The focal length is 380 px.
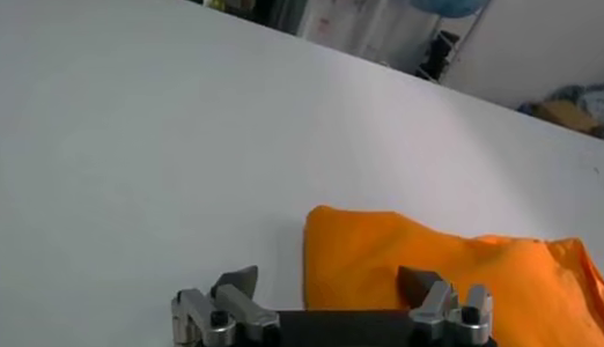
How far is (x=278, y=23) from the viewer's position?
1677 mm

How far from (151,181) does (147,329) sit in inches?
4.18

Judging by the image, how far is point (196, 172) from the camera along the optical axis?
28.1 centimetres

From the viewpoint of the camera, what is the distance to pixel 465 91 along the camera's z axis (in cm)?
217.6

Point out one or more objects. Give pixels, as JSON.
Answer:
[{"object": "orange fabric", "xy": [537, 310]}]

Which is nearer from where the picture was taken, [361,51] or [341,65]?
[341,65]

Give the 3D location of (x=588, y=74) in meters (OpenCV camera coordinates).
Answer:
(1.686, -0.581, 2.204)

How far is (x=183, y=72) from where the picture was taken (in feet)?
1.25

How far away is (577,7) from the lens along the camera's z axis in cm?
193.5

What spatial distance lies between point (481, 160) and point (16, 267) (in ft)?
1.56

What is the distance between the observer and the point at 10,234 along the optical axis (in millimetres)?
196

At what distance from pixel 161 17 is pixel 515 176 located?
18.81 inches

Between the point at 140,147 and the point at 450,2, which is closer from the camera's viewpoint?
the point at 140,147

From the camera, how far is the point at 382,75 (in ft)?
1.91

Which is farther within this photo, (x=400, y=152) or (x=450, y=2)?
(x=450, y=2)

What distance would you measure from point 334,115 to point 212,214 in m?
0.22

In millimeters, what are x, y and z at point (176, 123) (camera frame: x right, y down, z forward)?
(-103, -41, 317)

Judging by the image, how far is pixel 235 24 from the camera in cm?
52.3
